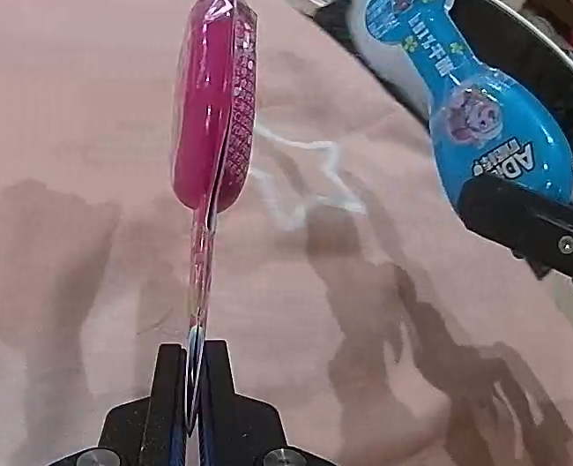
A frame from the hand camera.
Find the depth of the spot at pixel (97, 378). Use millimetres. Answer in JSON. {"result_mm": 128}
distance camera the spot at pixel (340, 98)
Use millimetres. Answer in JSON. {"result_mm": 234}
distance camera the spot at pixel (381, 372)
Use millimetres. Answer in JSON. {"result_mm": 166}
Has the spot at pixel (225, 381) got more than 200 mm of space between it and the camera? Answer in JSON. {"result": false}
